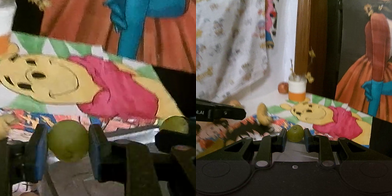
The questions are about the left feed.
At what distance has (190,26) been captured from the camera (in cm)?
81.9

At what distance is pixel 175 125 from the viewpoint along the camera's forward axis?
0.22 metres

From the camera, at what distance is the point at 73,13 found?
2.455 feet

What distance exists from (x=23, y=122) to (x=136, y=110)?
0.614ft

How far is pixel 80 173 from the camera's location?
0.953 ft

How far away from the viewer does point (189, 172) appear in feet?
0.27

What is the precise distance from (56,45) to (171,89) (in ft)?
1.76

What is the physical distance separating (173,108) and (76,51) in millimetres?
221

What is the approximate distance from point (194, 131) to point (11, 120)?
0.592 feet

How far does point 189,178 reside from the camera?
80 mm

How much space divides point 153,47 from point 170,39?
0.06 meters

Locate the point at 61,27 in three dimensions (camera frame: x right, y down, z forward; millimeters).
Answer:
(-104, -202, 767)

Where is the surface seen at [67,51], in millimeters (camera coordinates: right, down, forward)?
(-59, -91, 533)

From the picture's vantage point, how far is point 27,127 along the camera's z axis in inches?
12.81

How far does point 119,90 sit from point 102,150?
1.193 ft

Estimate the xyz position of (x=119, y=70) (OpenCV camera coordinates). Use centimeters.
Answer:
(4.3, -5.3, 54.1)

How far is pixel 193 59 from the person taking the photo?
891 mm

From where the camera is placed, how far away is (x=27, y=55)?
48.6 centimetres
